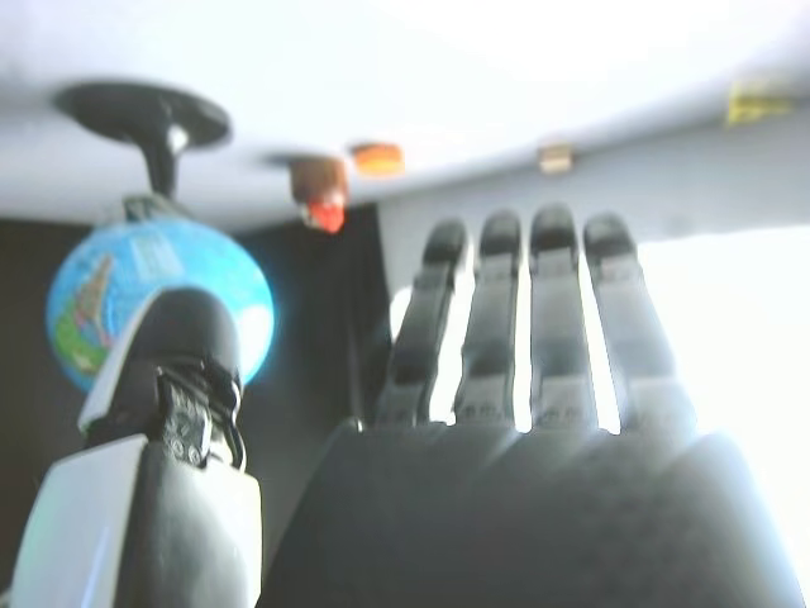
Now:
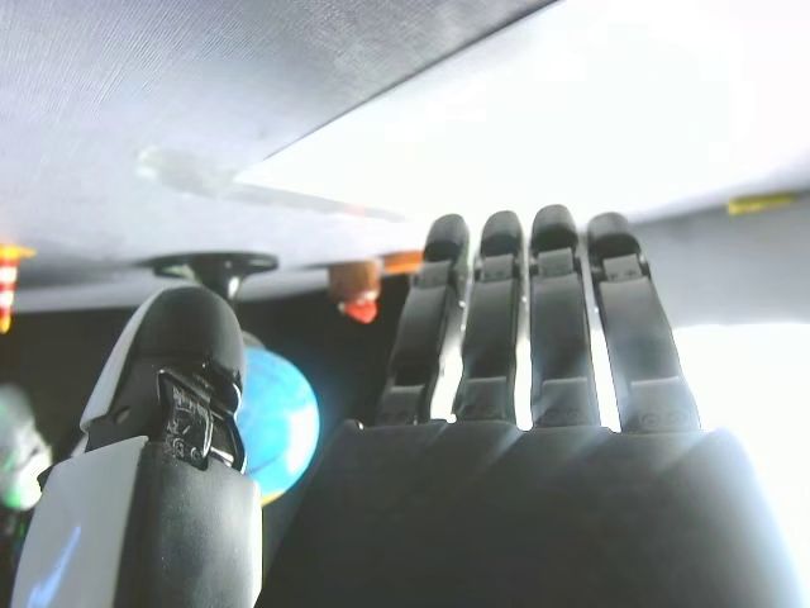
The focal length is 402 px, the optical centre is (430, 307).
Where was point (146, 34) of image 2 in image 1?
out of view
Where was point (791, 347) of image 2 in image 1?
[777, 263]
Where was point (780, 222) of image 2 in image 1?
[777, 130]
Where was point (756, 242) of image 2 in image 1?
[751, 152]
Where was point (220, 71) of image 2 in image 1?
out of view
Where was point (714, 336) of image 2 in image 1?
[700, 253]
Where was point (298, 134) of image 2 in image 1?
out of view
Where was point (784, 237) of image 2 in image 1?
[780, 146]
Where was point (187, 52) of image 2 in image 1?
out of view
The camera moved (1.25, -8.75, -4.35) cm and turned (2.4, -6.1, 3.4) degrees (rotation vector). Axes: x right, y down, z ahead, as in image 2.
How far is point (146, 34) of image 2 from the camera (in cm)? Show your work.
Same point in image 1: out of view, so can't triangulate
Depth ~ 9.5 cm
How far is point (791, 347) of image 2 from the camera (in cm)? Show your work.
Same point in image 1: (777, 263)
Lens distortion: too large to triangulate
Depth ~ 37.6 cm
